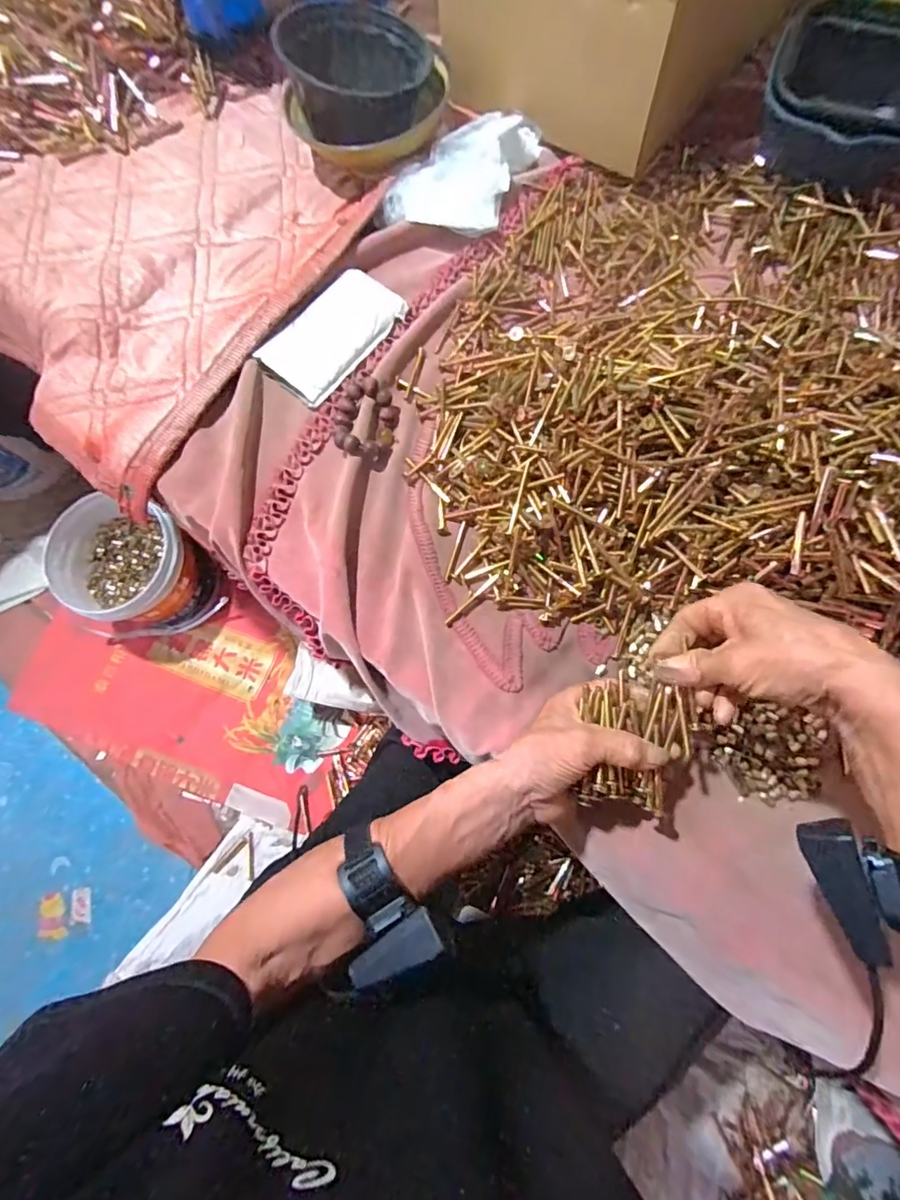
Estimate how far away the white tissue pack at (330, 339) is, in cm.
56.3
